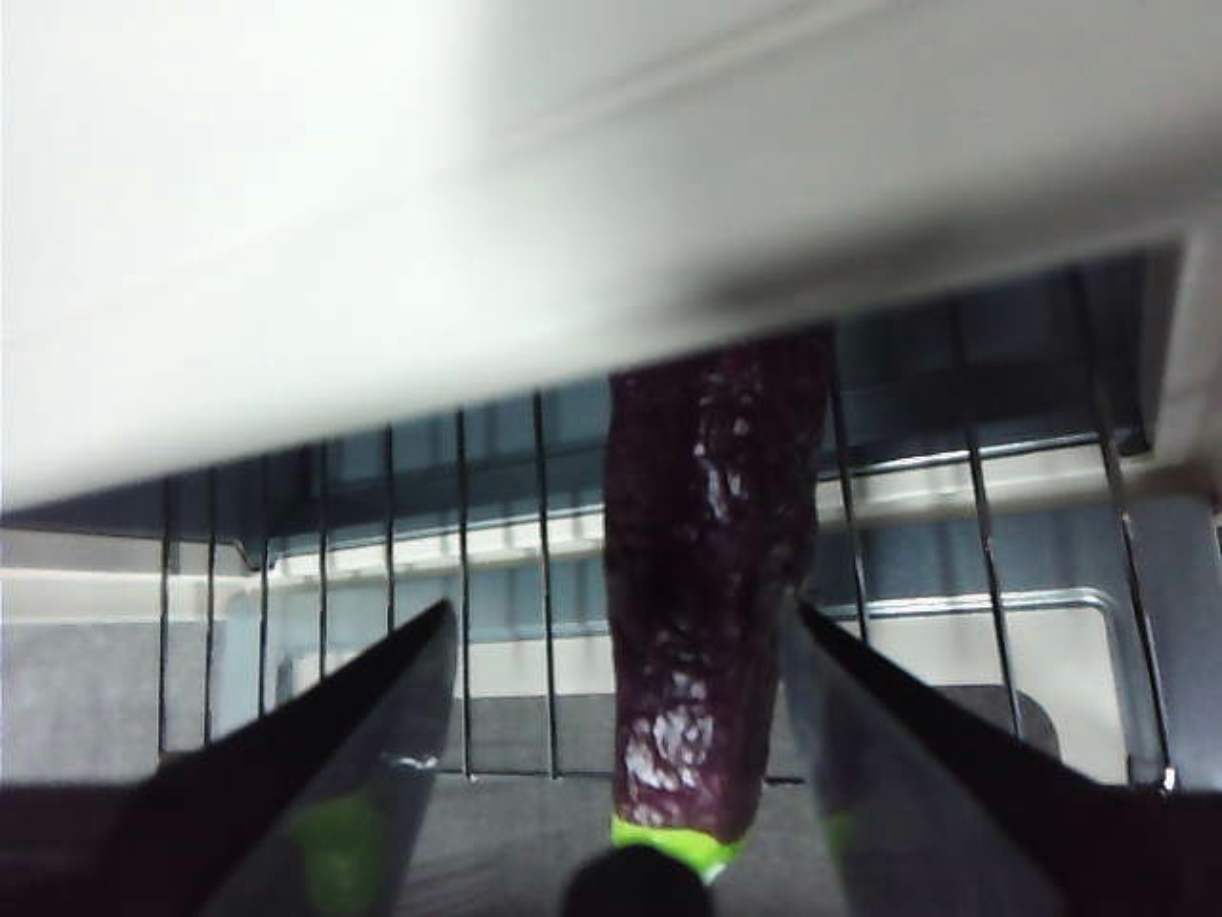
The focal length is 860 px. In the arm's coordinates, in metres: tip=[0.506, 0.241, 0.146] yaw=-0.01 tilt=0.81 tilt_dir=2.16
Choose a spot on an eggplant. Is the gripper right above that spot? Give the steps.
Eggplant: at (705, 575)
Spot straight below the gripper: (647, 625)
Gap right in the image ≈ 0.010 m
Gap up in the image ≈ 0.008 m
Image right, in the arm's axes = (cos(yaw), sin(yaw)) = (cos(-0.01), sin(-0.01)) = (1.000, -0.010)
Image up, in the arm's axes = (-sin(yaw), cos(yaw)) = (0.010, 1.000)
Move = gap right · image right + gap up · image up = 0.010 · (1.000, -0.010) + 0.008 · (0.010, 1.000) = (0.010, 0.008) m
New position = tip + move = (0.506, 0.241) + (0.010, 0.008) = (0.516, 0.249) m
Length of the move = √(0.010² + 0.008²) = 0.013 m
Lined up (within 0.02 m)? 0.013 < 0.02, so yes
